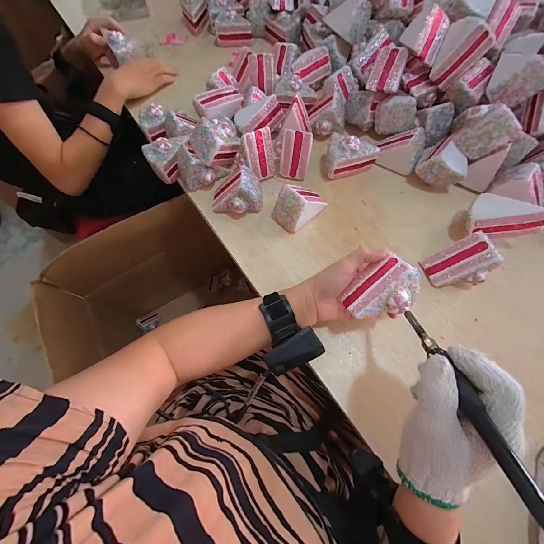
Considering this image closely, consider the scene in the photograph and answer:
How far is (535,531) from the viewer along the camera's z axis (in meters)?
0.287

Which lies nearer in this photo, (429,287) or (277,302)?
(277,302)

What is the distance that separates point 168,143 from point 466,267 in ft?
1.702

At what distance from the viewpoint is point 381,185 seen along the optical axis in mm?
480

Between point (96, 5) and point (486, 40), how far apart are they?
92.7 centimetres

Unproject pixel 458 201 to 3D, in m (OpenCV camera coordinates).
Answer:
(0.333, -0.126, 0.462)

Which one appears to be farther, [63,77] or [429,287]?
[63,77]

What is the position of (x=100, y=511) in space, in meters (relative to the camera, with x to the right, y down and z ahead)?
(-0.095, 0.133, 0.144)

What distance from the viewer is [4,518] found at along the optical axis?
119 millimetres

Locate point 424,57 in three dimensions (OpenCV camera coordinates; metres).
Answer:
(0.258, -0.362, 0.437)

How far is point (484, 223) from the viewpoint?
38.7cm

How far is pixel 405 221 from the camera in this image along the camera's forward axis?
1.460 ft

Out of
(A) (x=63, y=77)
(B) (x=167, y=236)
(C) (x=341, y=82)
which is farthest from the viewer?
(B) (x=167, y=236)

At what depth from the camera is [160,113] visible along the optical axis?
19.36 inches

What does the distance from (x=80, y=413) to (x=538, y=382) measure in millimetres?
527

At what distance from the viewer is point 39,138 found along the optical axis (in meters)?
0.489

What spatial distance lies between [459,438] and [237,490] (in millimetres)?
182

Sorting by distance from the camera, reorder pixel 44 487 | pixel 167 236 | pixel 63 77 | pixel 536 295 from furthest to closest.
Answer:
pixel 167 236
pixel 63 77
pixel 536 295
pixel 44 487

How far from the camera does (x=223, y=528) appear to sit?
0.185 metres

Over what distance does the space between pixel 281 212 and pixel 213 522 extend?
37.6 cm

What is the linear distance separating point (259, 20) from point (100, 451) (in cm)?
87.0

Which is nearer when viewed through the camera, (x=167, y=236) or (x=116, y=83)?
(x=116, y=83)

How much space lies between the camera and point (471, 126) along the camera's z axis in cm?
40.0
